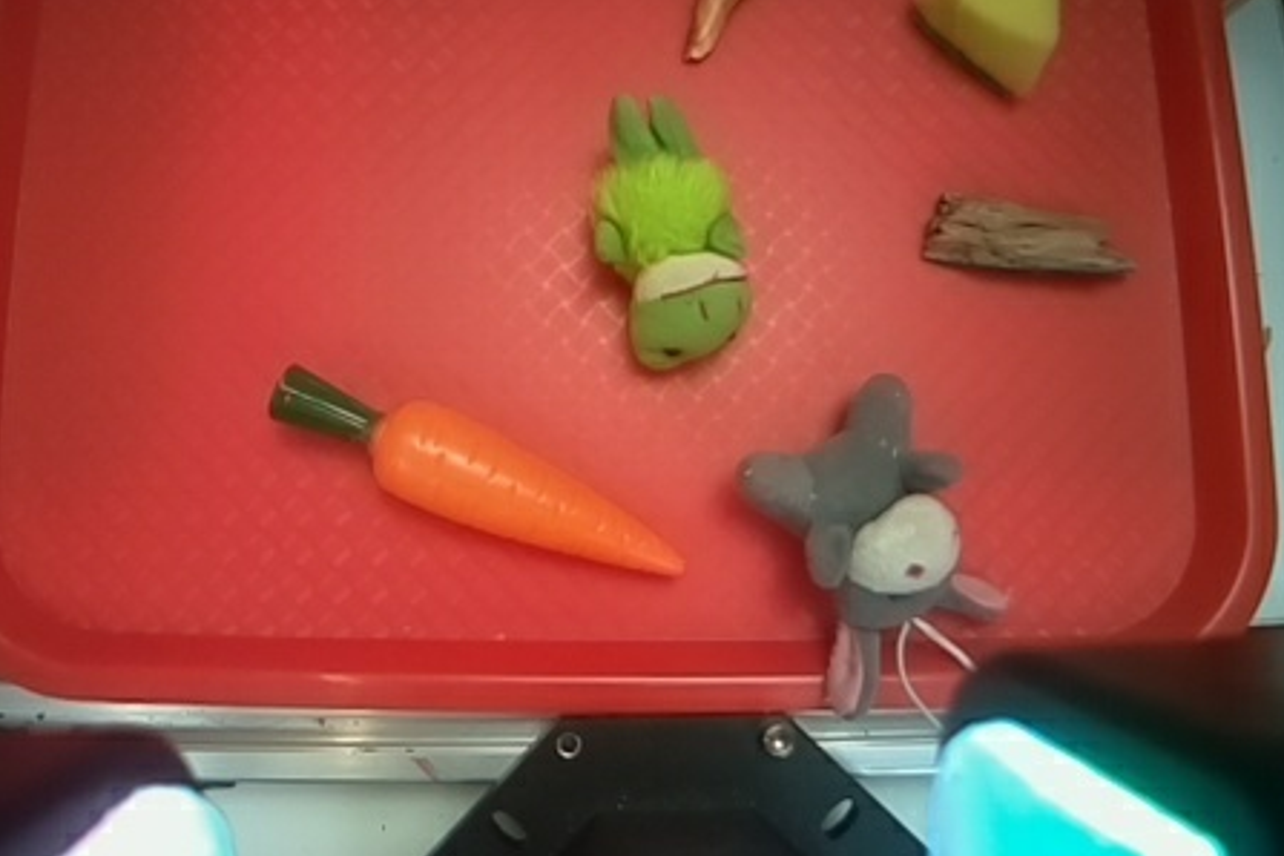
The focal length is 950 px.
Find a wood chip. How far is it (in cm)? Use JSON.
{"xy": [1026, 236], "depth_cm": 28.6}
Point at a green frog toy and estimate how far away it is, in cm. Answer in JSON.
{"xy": [670, 231], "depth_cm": 26.9}
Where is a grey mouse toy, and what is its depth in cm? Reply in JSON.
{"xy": [863, 512], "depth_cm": 25.8}
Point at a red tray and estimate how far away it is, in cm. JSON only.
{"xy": [300, 78], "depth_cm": 30.3}
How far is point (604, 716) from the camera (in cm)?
27.0
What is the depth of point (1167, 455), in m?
0.295
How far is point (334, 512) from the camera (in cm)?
28.6
